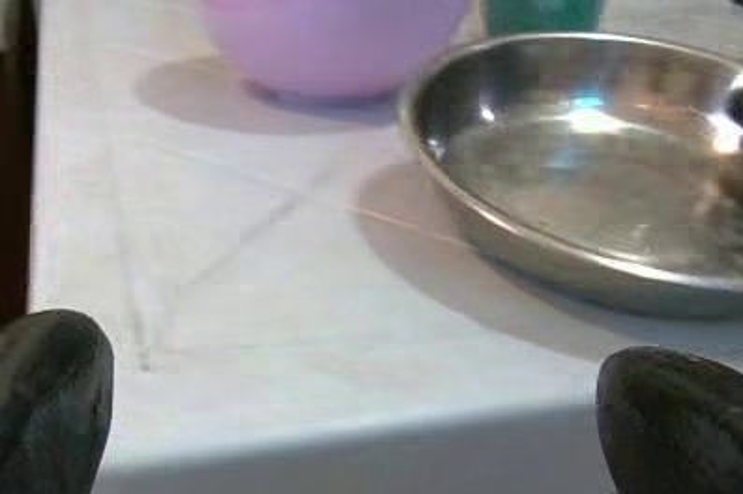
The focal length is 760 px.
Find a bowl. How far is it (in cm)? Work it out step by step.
Pixel: (319, 15)
Edge pixels: (205, 13), (458, 25)
Size in pixels = sqrt((458 - 205)^2 + (25 - 13)^2) = 253 px
True size ≈ 11.6 cm
Depth = focal length * true size / size in pixels = 760 * 11.6 / 253 = 34.8 cm
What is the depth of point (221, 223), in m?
0.255
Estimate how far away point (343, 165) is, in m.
0.298
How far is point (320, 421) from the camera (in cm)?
17.2
